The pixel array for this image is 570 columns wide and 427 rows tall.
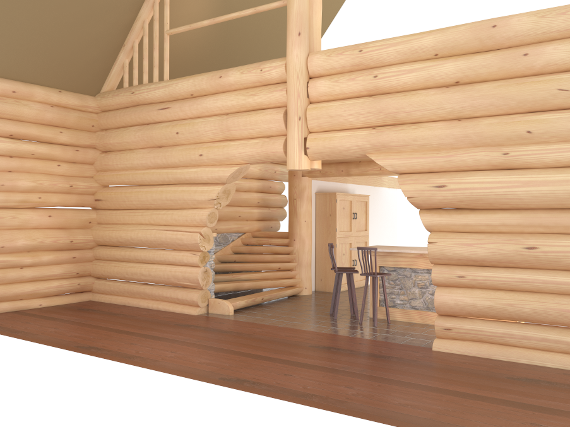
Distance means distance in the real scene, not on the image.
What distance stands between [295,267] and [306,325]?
3.63m

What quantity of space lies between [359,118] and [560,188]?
3004 millimetres

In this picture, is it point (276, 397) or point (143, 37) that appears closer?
point (276, 397)

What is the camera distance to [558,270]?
23.0ft

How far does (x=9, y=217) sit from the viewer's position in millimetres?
10526

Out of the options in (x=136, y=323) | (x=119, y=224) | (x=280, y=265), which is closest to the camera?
(x=136, y=323)

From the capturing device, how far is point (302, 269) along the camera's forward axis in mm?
13007

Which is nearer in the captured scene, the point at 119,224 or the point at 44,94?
the point at 44,94

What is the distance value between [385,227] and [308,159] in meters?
8.66

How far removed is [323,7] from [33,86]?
792 centimetres

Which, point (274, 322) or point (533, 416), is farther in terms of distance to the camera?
point (274, 322)

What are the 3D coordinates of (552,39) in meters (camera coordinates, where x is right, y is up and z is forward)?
(3.40, 2.21, 7.16)

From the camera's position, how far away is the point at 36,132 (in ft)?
35.6

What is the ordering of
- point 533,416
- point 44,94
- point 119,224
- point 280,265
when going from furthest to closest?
point 280,265
point 119,224
point 44,94
point 533,416

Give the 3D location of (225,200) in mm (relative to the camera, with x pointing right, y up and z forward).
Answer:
(-1121, 247, 10453)

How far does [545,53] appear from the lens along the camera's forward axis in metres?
7.10

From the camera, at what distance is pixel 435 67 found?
789cm

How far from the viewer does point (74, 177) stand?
11687mm

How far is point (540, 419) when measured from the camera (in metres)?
5.10

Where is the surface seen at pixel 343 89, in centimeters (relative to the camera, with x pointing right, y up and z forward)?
(91, 192, 872)

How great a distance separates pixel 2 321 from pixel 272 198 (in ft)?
22.7

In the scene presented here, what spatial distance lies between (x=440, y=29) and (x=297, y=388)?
5245mm

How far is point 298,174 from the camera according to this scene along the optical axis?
42.6 feet
